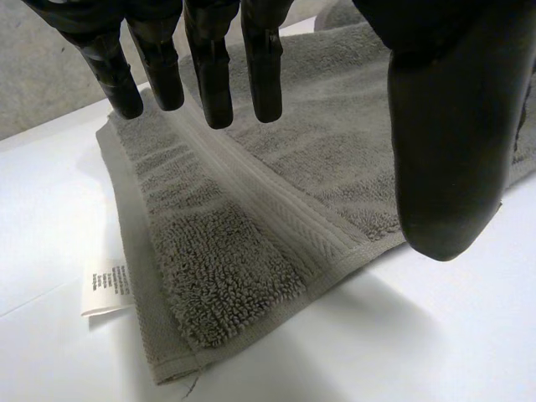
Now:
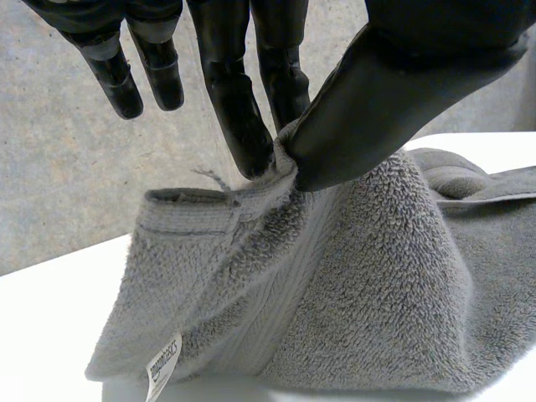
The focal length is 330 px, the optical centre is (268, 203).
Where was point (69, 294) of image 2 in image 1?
[28, 163]
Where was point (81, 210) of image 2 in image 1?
[19, 84]
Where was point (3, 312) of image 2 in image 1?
out of view
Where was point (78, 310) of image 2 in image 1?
[41, 173]
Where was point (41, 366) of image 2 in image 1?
[16, 217]
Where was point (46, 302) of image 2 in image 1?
[6, 173]
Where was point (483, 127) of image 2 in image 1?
out of view
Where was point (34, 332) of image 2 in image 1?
[1, 195]
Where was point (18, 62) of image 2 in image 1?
out of view
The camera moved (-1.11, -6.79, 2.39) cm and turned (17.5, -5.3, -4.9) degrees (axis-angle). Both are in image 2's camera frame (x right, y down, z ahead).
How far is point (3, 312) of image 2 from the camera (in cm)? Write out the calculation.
In image 1: out of view, so can't triangulate
Estimated depth ≈ 46.2 cm
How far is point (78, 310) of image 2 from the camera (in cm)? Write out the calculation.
In image 1: (41, 173)
Lens distortion: small
Corrected for the turn = (41, 173) rotated by (-17.5, 5.3, 4.9) degrees = (80, 256)
Shift in y = 256 - 310 = -54 px
Pixels from centre = 256 - 203 = 53 px
Depth = (focal length * move down - pixels from centre * move ahead) / shift = (330 * (-6.79) - 53 * 2.39) / (-54) = (-2240.7 - 126.67) / (-54) = -2367.37 / (-54) = 43.8 cm
